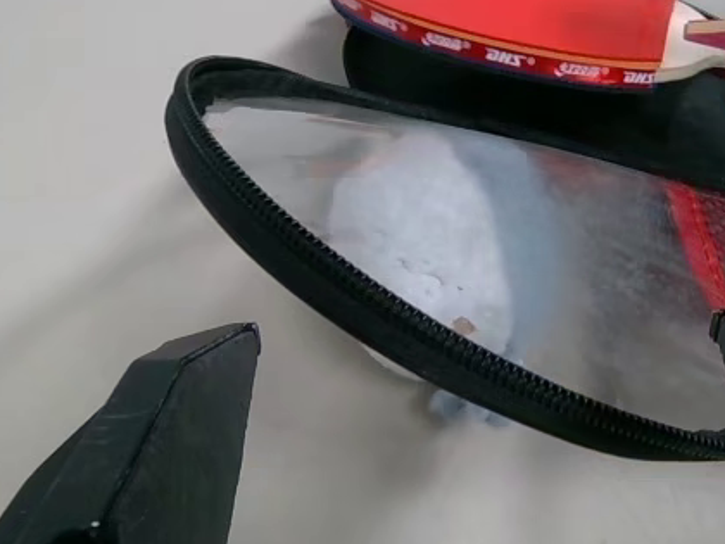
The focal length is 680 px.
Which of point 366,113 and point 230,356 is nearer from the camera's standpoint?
point 230,356

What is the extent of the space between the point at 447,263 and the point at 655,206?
7.7 centimetres

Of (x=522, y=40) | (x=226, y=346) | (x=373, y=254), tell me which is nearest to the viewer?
(x=226, y=346)

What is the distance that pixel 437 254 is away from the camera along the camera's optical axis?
161mm

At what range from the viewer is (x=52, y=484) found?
65 millimetres

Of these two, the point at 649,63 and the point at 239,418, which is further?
the point at 649,63

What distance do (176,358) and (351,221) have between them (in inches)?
3.49

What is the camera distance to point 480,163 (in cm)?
18.1

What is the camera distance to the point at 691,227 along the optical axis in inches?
7.55

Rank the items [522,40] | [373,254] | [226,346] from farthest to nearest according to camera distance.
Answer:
[522,40] > [373,254] > [226,346]

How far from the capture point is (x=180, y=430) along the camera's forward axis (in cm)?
7.5

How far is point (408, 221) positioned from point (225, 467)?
9.0 centimetres

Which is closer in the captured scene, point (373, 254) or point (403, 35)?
point (373, 254)

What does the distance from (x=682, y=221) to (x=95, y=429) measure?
0.175 m

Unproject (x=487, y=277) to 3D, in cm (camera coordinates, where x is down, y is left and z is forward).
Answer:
(0.1, -3.0, 16.1)

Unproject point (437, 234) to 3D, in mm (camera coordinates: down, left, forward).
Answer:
(-9, -18, 165)

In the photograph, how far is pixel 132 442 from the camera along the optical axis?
0.068 meters

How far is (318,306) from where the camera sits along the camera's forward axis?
0.113 meters

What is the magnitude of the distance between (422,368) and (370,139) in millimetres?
87

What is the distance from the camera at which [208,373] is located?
0.281ft

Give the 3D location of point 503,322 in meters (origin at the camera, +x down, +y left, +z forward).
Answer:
(0.012, -0.033, 0.156)

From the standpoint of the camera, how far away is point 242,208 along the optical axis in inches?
4.54

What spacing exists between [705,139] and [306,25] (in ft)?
0.582
